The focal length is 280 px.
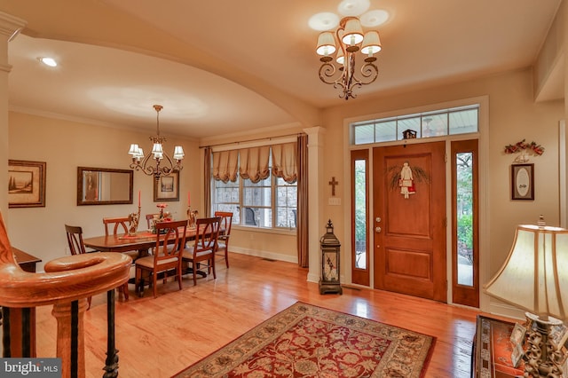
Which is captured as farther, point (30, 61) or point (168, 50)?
point (30, 61)

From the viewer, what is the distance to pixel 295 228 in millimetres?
5543

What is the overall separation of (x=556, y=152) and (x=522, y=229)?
236 centimetres

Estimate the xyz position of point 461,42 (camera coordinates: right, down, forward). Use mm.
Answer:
(1600, -1327, 2506)

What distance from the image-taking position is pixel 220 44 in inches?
101

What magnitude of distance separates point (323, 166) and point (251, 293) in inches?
85.1

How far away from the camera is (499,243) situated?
315 cm

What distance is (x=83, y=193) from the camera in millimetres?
4922

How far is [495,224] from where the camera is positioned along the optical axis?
3162mm

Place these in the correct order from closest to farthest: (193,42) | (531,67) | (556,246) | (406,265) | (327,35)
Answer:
(556,246), (327,35), (193,42), (531,67), (406,265)

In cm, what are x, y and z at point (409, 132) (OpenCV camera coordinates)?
(168, -75, 371)

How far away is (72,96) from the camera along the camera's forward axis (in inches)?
150

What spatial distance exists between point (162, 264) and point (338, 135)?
3128mm

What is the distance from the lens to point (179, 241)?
4094 mm

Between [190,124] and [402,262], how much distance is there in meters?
4.46

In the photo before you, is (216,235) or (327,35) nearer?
(327,35)

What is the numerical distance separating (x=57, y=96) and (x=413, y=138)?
4862mm

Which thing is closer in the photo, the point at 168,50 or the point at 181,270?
the point at 168,50

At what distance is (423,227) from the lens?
362 cm

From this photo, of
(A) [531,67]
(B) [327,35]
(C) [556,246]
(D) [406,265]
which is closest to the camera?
(C) [556,246]

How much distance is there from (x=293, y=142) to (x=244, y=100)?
159 centimetres

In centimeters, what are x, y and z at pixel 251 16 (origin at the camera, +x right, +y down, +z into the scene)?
(-25, -133, 213)

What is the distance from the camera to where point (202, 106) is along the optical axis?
4.32m
